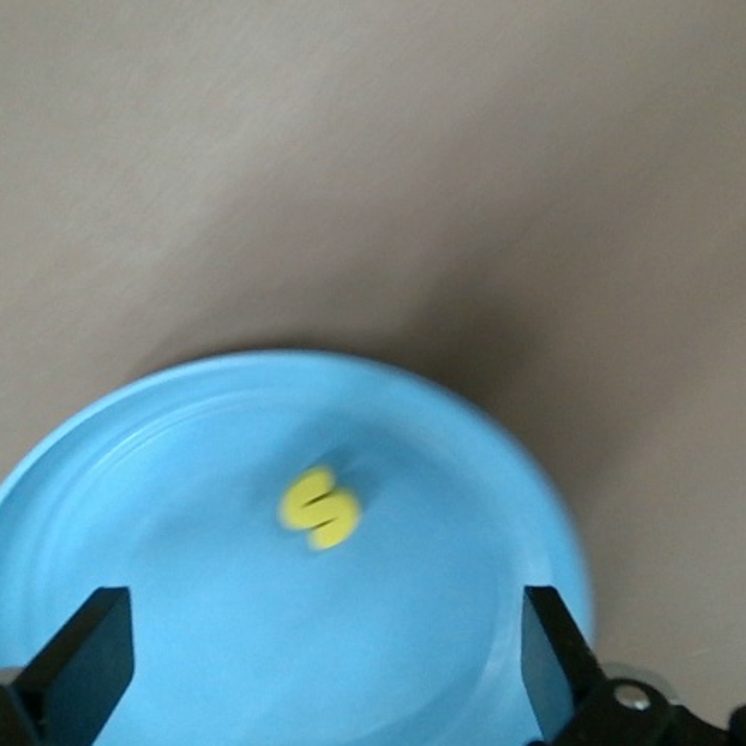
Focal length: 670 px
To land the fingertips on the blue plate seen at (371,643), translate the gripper 1 centimeter right, 4 centimeters down and 6 centimeters forward.
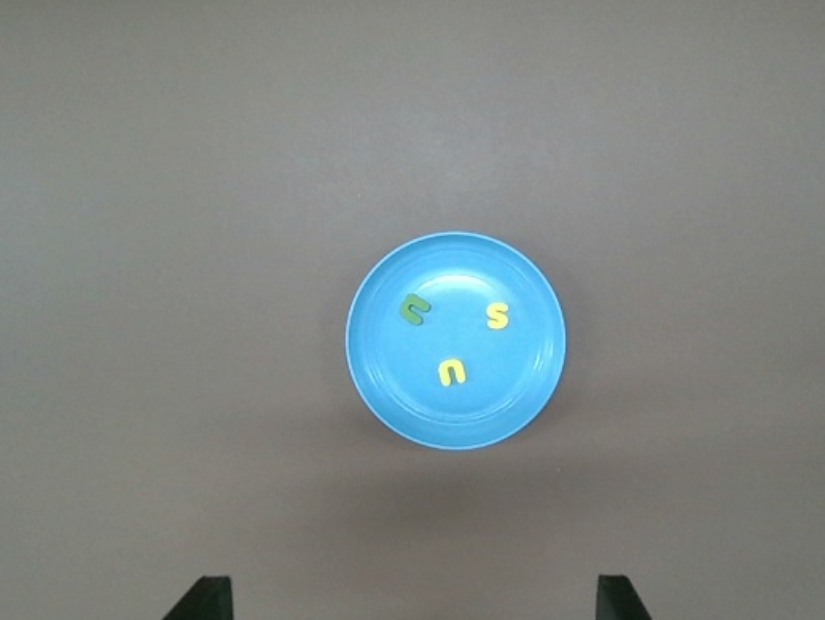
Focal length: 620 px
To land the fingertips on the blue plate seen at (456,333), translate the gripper 1 centimeter right, 5 centimeters up and 41 centimeters forward.
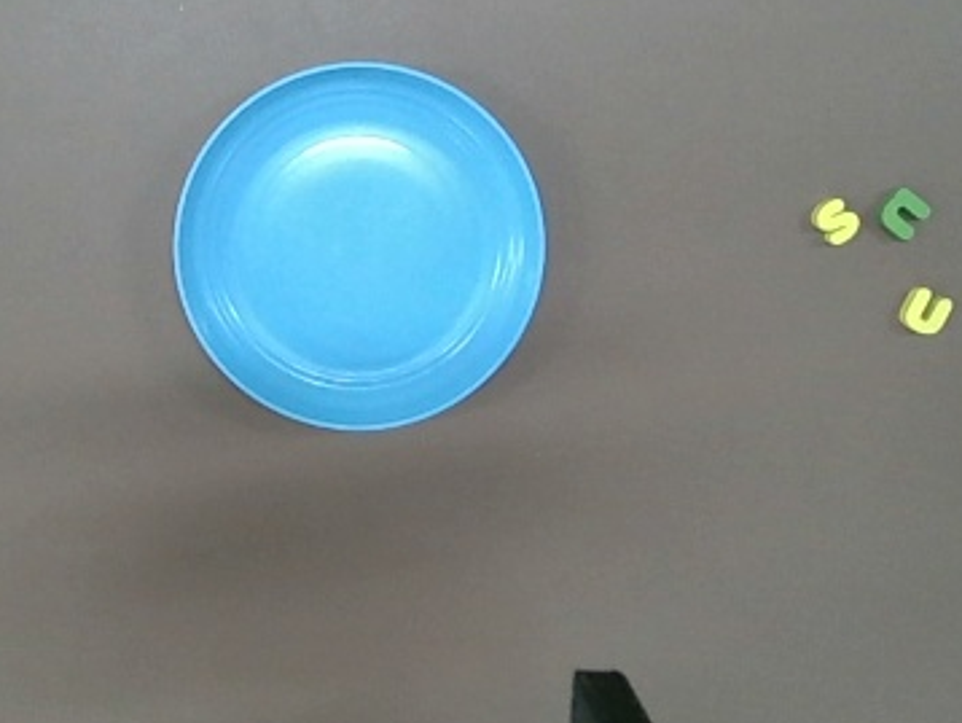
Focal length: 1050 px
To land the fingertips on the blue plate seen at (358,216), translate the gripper 2 centimeters right, 7 centimeters up and 41 centimeters forward.
